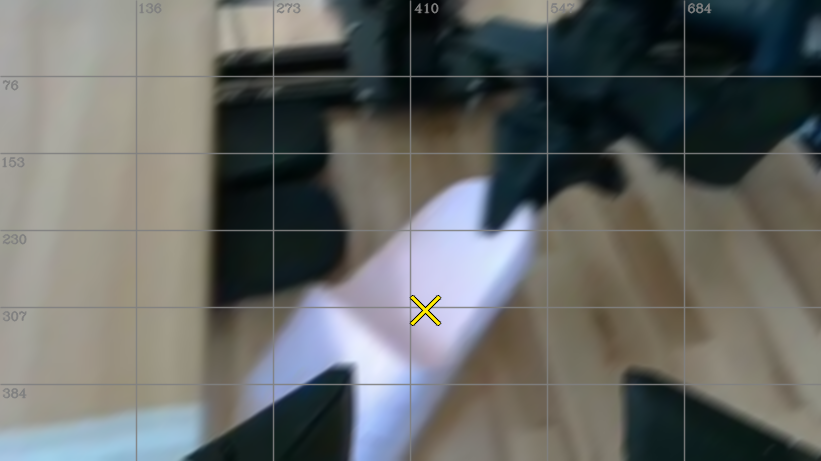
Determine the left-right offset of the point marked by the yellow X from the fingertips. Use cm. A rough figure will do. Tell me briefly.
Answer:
Something like 2 centimetres to the left.
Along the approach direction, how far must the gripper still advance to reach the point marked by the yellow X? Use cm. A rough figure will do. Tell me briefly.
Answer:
Close to 24 centimetres.
